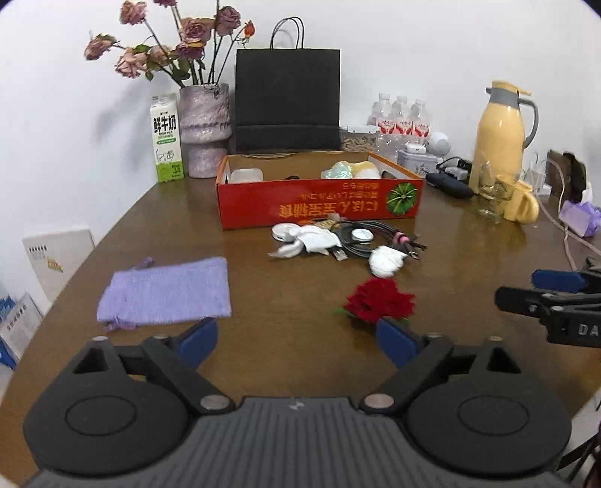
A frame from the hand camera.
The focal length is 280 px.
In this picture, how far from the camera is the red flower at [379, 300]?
23.3 centimetres
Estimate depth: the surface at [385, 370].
20.0 centimetres
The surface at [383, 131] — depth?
70.9 centimetres
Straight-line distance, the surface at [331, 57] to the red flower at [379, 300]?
59.6 centimetres
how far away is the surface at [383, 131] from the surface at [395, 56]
25.3 centimetres
